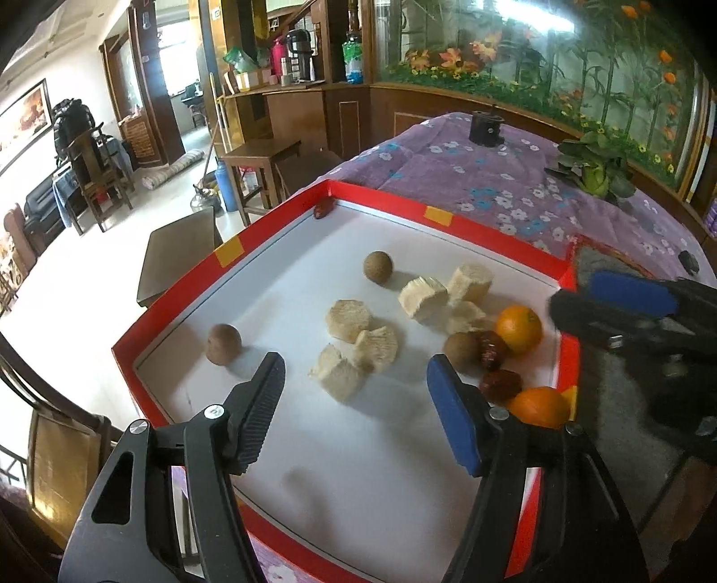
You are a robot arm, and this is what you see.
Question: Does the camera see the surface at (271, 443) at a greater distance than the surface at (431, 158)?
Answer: no

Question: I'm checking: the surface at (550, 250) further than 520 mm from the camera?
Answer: no

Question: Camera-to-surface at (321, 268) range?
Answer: 216 mm

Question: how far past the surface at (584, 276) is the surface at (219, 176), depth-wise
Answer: 1256 mm

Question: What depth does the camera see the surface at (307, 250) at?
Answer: 232 mm

